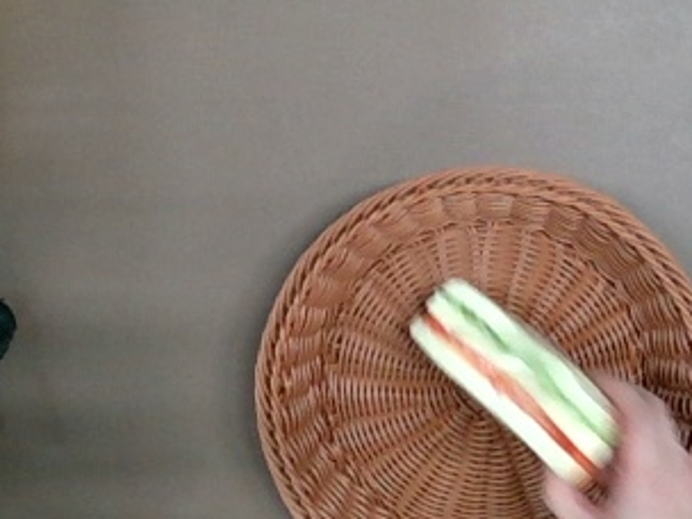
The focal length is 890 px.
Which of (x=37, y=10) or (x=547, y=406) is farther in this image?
(x=37, y=10)

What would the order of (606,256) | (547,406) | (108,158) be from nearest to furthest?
(547,406) → (606,256) → (108,158)

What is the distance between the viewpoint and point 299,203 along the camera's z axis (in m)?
0.605

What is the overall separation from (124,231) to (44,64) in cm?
12.5

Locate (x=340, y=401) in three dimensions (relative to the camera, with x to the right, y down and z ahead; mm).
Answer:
(-3, 98, 609)

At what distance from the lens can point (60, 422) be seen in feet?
2.081

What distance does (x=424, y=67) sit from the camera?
1.931ft

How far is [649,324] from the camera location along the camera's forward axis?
0.573m

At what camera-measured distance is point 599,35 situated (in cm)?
57.9

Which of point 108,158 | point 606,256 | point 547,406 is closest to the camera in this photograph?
point 547,406

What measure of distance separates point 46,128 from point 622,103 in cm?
39.1

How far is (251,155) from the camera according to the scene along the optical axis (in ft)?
1.980

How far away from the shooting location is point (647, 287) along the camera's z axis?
1.835 ft

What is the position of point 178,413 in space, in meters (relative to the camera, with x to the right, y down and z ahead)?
(-0.117, 0.108, 0.628)

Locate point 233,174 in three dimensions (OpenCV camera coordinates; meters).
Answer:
(-0.076, -0.058, 0.606)

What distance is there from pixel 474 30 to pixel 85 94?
267 millimetres

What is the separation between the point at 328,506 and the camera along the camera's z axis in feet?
1.933

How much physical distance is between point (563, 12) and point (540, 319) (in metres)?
0.205

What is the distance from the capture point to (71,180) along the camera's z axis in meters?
0.614

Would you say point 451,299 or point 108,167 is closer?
point 451,299

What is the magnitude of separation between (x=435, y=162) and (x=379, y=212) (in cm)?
7.1

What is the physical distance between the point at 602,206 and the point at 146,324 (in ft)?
1.042

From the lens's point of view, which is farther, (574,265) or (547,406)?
(574,265)
